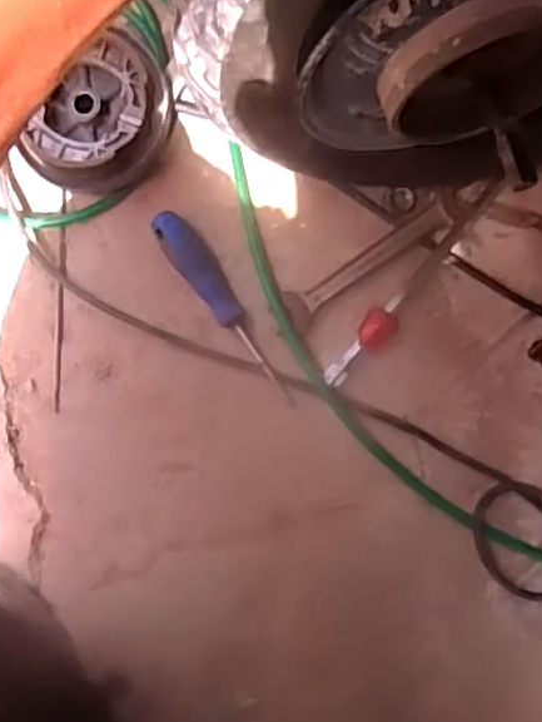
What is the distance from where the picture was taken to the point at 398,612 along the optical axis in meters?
0.589

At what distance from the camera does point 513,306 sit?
583 millimetres

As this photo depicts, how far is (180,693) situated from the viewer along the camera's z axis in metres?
0.608

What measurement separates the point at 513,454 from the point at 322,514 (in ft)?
0.530

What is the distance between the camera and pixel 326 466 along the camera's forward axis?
0.586 m

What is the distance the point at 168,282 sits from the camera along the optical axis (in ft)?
1.949

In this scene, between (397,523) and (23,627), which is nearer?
(23,627)

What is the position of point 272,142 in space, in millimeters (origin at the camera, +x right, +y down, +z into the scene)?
(1, -147, 491)

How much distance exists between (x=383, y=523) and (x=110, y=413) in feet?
0.790

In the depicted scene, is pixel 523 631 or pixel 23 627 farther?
pixel 523 631

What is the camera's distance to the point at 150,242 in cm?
59.7

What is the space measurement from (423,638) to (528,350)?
0.817ft

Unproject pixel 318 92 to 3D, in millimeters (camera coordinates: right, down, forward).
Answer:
(28, -161, 439)

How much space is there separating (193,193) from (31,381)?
20.4 centimetres

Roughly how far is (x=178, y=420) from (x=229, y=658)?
213 millimetres

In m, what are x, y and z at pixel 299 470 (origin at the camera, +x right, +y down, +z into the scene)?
(0.024, 0.091, 0.590)

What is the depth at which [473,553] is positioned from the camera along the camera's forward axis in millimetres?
562

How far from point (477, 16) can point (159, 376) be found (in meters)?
0.346

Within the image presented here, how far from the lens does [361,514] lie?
0.585 m

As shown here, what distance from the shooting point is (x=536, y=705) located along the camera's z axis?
22.15 inches

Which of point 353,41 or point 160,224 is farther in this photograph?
point 160,224
